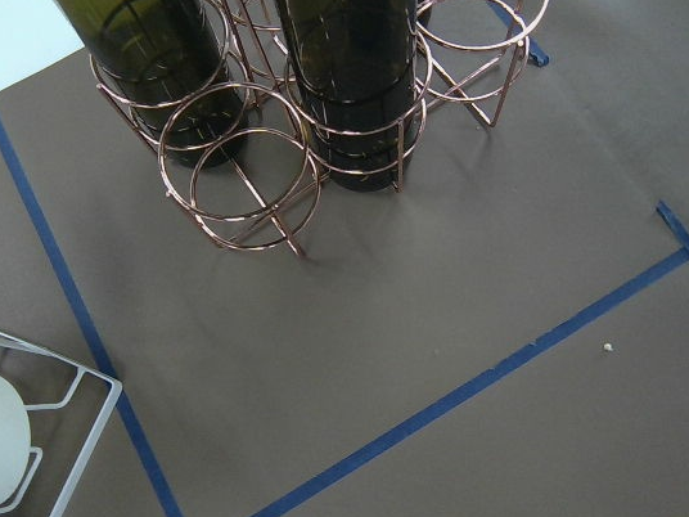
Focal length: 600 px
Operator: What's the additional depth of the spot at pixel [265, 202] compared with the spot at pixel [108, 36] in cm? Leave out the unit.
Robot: 12.7
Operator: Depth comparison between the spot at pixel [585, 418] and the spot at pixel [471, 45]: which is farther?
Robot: spot at pixel [471, 45]
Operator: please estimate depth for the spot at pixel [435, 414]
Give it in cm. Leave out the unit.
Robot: 40.6
